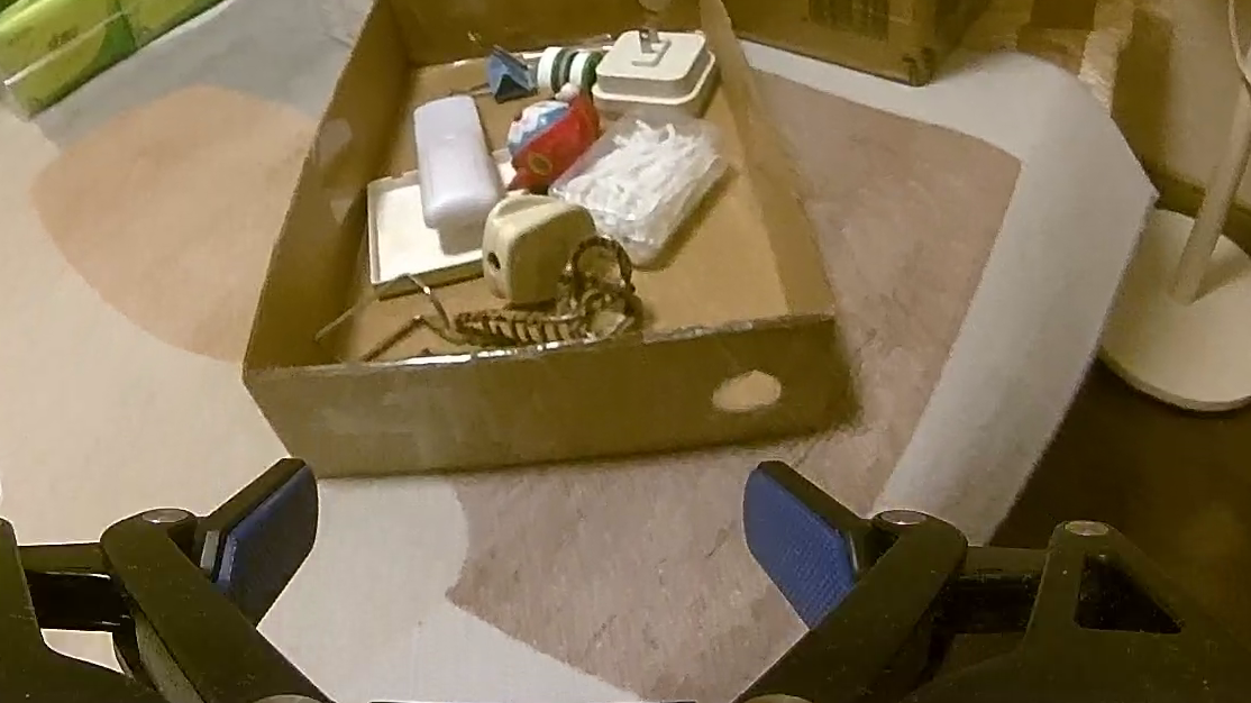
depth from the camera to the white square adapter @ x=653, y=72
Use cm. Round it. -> 46 centimeters
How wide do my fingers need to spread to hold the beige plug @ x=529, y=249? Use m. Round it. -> 0.04 meters
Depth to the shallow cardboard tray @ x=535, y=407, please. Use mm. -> 296 millimeters
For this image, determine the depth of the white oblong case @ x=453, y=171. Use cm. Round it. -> 42 centimeters
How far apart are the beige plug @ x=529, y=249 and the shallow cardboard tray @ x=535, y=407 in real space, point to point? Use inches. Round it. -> 3 inches
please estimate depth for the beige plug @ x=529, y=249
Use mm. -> 358 millimeters
